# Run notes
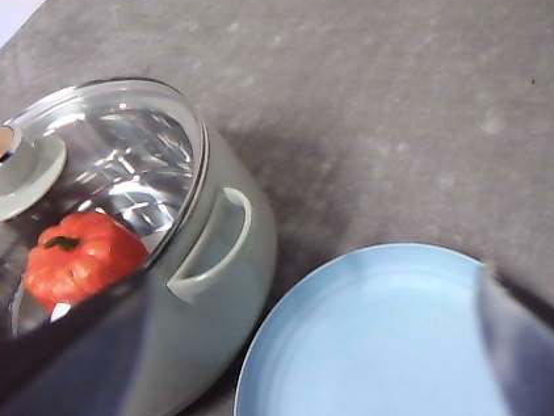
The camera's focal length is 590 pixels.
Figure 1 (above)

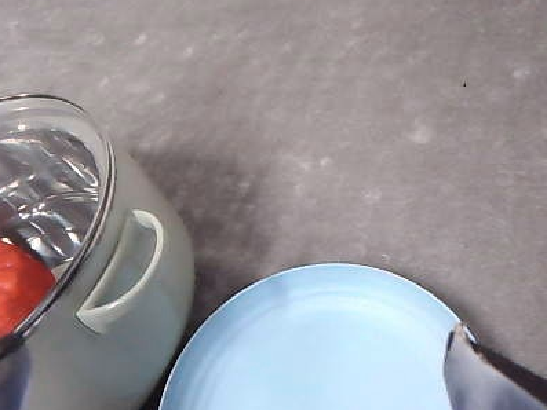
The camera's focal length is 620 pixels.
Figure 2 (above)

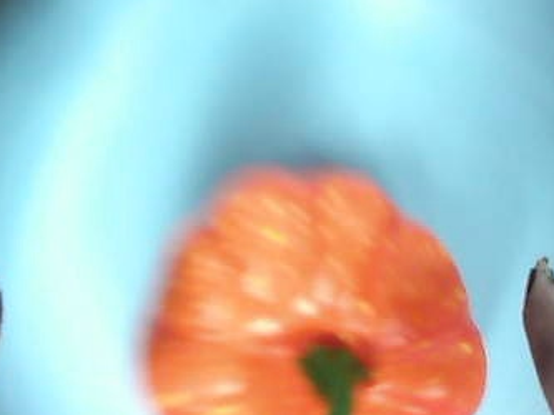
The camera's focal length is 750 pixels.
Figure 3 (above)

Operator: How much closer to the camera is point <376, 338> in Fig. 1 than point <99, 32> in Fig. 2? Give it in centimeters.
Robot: 33.5 cm
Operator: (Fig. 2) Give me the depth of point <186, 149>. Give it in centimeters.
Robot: 56.1 cm
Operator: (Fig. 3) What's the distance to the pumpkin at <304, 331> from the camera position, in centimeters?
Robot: 15.3 cm
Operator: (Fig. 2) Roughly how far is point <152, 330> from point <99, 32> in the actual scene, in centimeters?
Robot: 48.1 cm
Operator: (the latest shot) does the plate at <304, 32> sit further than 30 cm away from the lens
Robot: No
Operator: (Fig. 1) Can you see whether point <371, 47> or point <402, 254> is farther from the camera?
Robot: Point <371, 47>
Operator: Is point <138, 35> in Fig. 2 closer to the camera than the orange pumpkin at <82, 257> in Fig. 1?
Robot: No
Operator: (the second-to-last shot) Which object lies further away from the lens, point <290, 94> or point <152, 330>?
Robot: Point <290, 94>
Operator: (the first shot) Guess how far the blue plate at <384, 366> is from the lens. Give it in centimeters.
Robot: 39.0 cm
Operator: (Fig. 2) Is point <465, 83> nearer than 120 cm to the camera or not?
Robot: Yes
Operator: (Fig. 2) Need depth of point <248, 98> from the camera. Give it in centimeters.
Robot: 57.4 cm
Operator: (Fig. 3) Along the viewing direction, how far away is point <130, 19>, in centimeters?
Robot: 20.3 cm
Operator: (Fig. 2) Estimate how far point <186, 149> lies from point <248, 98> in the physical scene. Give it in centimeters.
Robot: 7.4 cm
